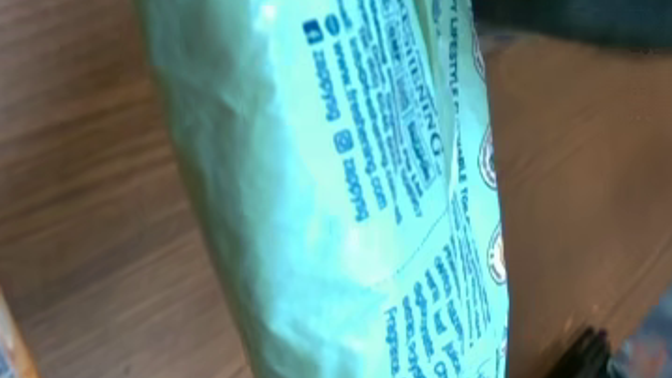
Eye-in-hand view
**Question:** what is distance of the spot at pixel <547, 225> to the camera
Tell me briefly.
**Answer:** 0.538 metres from the camera.

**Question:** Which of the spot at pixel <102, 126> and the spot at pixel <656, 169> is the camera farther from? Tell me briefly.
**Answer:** I'd go with the spot at pixel <656, 169>.

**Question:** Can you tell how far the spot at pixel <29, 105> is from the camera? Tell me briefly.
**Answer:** It's about 0.280 metres away.

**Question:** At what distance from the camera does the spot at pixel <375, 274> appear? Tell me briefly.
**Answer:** Depth: 0.062 metres.

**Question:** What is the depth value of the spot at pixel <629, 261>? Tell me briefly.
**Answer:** The camera is 0.636 metres from the spot at pixel <629, 261>.

